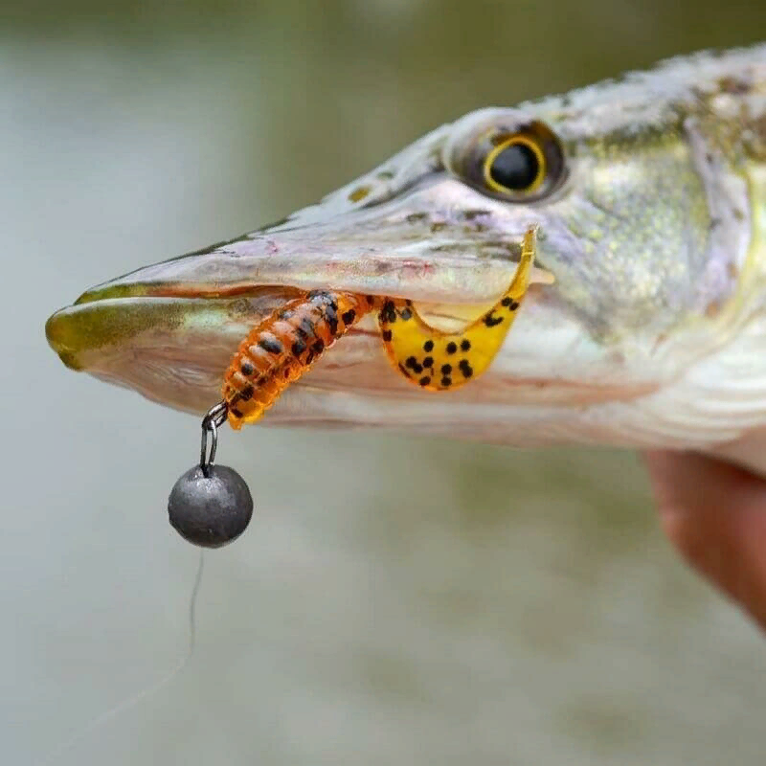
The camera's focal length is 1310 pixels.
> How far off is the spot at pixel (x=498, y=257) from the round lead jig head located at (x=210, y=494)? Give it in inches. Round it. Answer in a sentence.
Going straight from the round lead jig head located at (x=210, y=494) to the spot at pixel (x=498, y=257) covers 2 inches.
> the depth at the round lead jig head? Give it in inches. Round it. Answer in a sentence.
Measured from the camera, the round lead jig head is 7 inches away.
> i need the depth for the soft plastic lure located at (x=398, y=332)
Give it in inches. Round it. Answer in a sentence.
The scene depth at the soft plastic lure located at (x=398, y=332) is 7 inches.
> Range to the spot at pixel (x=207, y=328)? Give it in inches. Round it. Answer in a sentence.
Measured from the camera, the spot at pixel (x=207, y=328) is 7 inches away.
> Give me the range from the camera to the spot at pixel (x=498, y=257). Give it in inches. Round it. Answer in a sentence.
The z-distance from the camera to the spot at pixel (x=498, y=257) is 7 inches.
